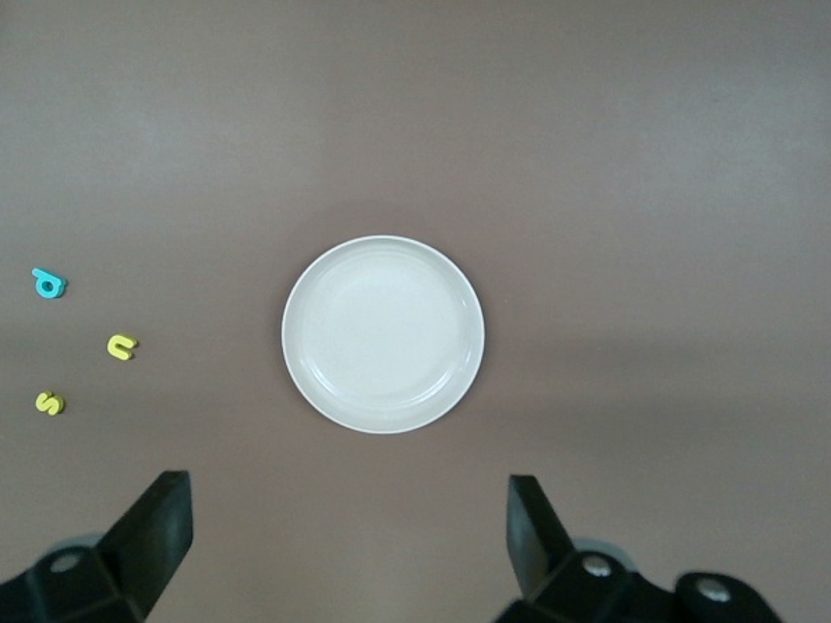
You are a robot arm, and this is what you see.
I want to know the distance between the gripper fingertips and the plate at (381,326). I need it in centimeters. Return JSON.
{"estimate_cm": 38.2}
